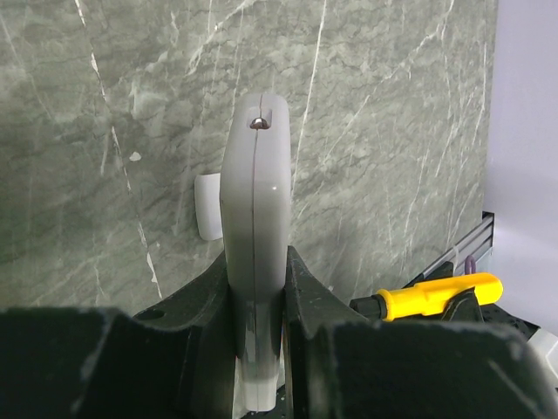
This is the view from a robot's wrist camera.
d_depth(the point at <490, 75>, the point at <38, 61>): 373 millimeters.
camera range to the point at <313, 72>: 298 millimeters.
the point at <480, 42> camera range: 502 millimeters.
the point at <398, 128> z distance from camera: 401 millimeters.
